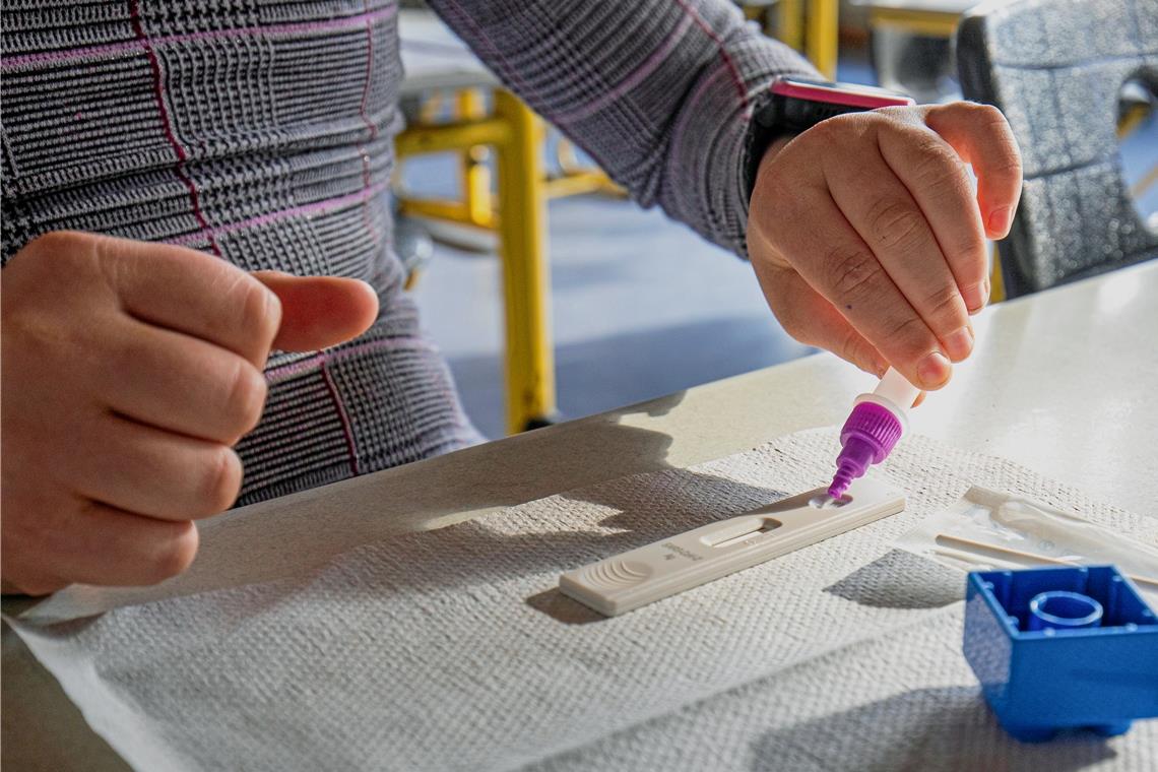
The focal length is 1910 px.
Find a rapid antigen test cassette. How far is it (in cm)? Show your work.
Pixel: (726, 548)
Edges: (564, 594), (900, 492)
Span in pixels = √((900 - 564)² + (594 - 492)²) = 351 px
True span ≈ 6.5 cm
Distance from the camera = focal length × true span / span in pixels = 1910 × 6.5 / 351 = 35.4 cm
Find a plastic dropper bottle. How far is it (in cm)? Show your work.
Pixel: (872, 429)
Edges: (832, 496), (904, 378)
Span in pixels = √((904 - 832)² + (496 - 378)²) = 138 px
True span ≈ 2.7 cm
Distance from the camera = focal length × true span / span in pixels = 1910 × 2.7 / 138 = 37.4 cm
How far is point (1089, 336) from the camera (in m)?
0.473
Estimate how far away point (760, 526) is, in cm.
36.2
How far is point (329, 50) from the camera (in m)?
0.462
